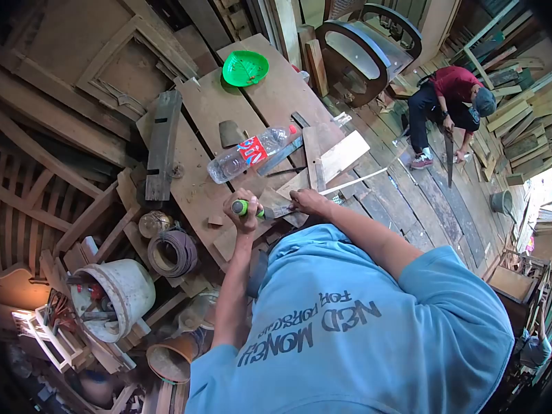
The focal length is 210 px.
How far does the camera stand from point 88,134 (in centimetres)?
61.6

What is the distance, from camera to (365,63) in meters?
1.00

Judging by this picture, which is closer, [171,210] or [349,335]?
[349,335]

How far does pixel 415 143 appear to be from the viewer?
1.35 m

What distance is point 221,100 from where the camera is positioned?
728mm

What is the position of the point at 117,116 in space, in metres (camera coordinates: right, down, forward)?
(-0.677, -0.394, 0.661)

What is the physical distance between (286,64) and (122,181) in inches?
35.97

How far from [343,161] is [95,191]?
47.62 inches

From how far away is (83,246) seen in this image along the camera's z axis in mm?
888

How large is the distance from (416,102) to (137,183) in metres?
1.91

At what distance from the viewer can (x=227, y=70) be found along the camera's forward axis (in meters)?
0.70

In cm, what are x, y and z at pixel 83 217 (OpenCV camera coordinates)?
(-118.0, 5.6, 89.9)

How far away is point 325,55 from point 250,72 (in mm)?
774

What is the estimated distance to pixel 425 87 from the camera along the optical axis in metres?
1.30

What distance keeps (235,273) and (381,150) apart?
4.644 ft

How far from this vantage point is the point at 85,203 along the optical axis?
0.88 metres

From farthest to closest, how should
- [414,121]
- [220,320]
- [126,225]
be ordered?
[414,121] > [126,225] > [220,320]

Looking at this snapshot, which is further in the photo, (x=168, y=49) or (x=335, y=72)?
(x=335, y=72)

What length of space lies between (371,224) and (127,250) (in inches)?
58.49

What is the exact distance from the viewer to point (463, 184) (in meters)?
1.36

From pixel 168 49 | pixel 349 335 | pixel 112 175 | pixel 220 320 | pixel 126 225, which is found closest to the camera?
pixel 349 335

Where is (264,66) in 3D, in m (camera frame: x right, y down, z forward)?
(-0.042, -0.566, 0.717)

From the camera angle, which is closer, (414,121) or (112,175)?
(112,175)
